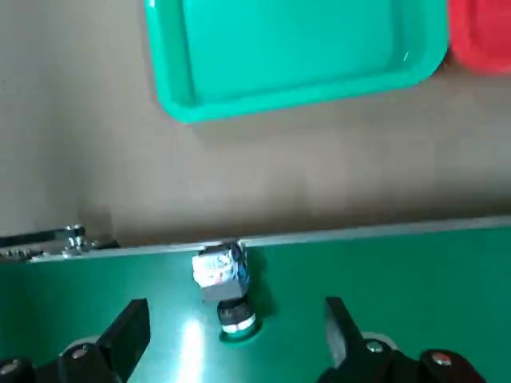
displacement to the green tray seen at <295, 49>, fingertip origin, gripper axes 46 mm to the right; 179 mm up; 171 mm forward.
For alignment with the conveyor seen at <359, 271>, is a rightward move of the end effector required? Return a boolean. True
Distance the end effector must still advance to draw level with the conveyor seen at <359, 271>? 87 mm.
